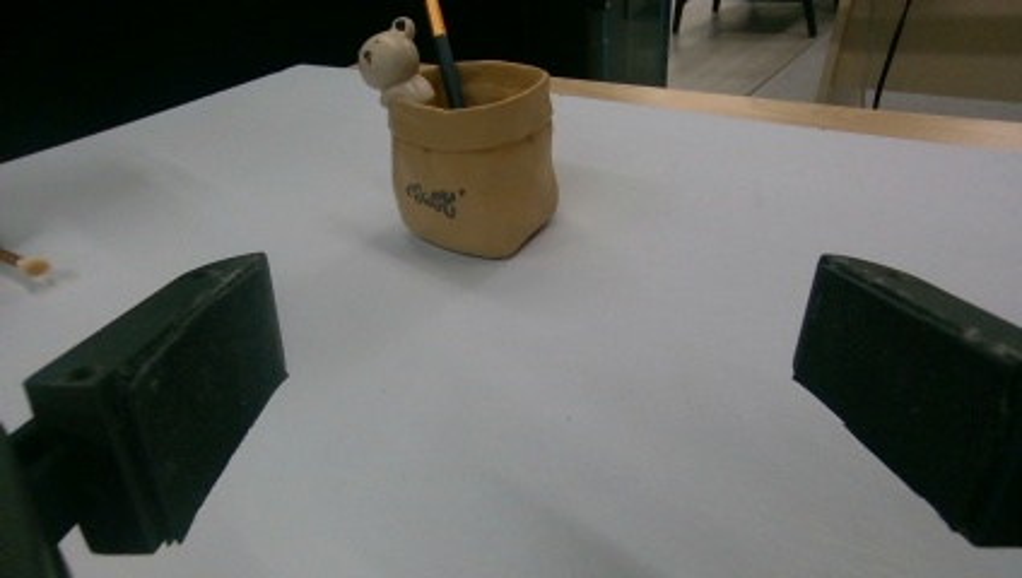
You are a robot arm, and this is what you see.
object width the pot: 3.0 inches.
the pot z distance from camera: 8.9 inches.
